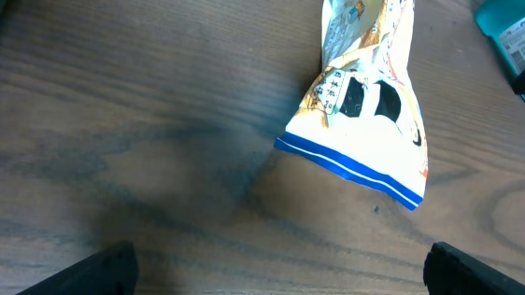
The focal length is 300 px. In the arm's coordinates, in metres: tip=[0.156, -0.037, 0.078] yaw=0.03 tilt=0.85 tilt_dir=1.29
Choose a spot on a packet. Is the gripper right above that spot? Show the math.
Packet: at (364, 10)
Where the gripper would land: (227, 259)
Offset right in the picture ≈ 0.065 m
Offset up in the picture ≈ 0.145 m
Picture right, in the arm's axes = (cos(yaw), sin(yaw)) = (cos(0.03), sin(0.03)) = (1.000, 0.030)
Picture up, in the arm's axes = (-sin(yaw), cos(yaw)) = (-0.030, 1.000)
Move = offset right × picture right + offset up × picture up = 0.065 × (1.000, 0.030) + 0.145 × (-0.030, 1.000) = (0.061, 0.147) m
Target = tip + move = (0.156, -0.037) + (0.061, 0.147) = (0.217, 0.110) m
Length of the move = √(0.061² + 0.147²) = 0.159 m
Lined up (within 0.02 m)? 0.159 ≥ 0.02, so no
